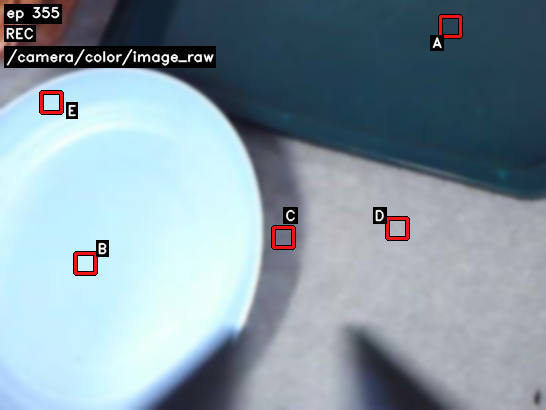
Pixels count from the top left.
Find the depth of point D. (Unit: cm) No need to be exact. 30 cm
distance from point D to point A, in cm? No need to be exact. 10 cm
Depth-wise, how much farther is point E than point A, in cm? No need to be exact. 5 cm
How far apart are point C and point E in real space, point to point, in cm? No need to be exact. 15 cm
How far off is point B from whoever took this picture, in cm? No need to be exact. 35 cm
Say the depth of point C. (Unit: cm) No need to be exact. 32 cm
